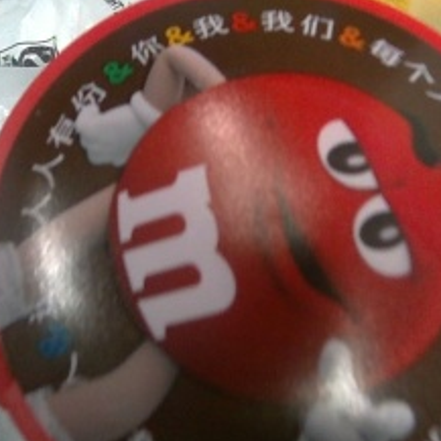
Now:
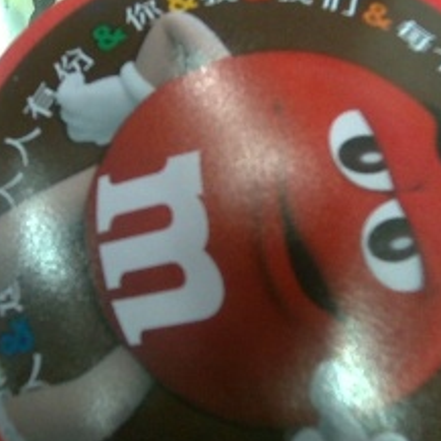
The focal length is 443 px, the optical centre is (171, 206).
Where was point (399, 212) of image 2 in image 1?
moved
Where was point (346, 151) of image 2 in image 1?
moved
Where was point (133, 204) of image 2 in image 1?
moved
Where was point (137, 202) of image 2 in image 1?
moved
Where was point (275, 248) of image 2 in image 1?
moved
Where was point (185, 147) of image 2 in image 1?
moved
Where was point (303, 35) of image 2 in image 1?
moved
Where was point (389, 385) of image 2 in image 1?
moved
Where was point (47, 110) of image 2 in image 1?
moved
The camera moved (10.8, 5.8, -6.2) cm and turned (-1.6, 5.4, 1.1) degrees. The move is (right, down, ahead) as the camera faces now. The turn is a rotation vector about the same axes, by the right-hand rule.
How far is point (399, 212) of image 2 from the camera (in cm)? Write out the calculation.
Match in image 1: it moved, so can't triangulate
Depth by eye ≈ 3.6 cm
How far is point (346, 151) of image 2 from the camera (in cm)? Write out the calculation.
Match in image 1: it moved, so can't triangulate
Depth by eye ≈ 3.7 cm
